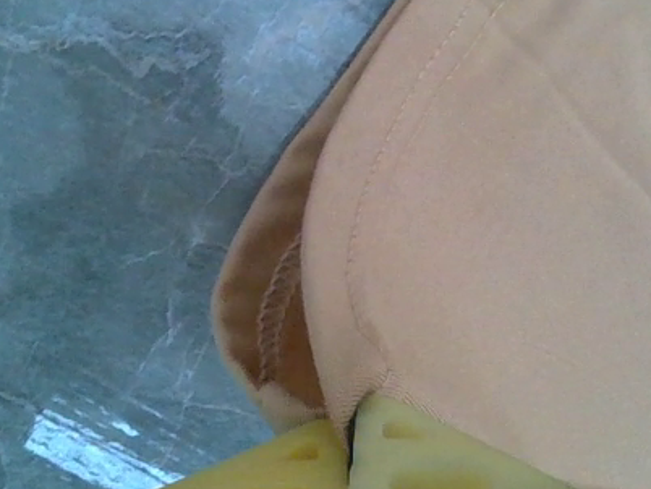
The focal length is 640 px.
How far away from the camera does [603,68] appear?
140 mm

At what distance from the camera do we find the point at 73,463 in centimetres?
13.7

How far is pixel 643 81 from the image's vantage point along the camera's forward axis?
0.470 ft

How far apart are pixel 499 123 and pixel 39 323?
0.342 ft

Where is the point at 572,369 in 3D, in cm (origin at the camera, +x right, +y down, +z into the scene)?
(6.1, 3.1, 15.7)

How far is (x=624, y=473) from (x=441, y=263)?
0.264ft

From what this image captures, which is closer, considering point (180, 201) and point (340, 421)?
point (340, 421)

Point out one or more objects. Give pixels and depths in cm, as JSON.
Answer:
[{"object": "table", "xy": [42, 86], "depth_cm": 11.8}, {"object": "t-shirt", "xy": [608, 169], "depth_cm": 14.6}]

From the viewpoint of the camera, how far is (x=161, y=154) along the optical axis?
0.414 feet

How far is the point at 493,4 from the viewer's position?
0.435ft

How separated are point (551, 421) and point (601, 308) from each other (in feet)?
0.10

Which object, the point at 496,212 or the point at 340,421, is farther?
the point at 496,212

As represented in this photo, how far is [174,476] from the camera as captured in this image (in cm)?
14.4

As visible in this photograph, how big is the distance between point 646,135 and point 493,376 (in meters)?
0.07

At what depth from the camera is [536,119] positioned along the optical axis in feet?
0.46

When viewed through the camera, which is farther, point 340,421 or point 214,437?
point 214,437

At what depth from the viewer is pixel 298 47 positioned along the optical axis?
128 mm

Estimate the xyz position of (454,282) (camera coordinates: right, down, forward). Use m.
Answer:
(0.029, 0.008, 0.144)
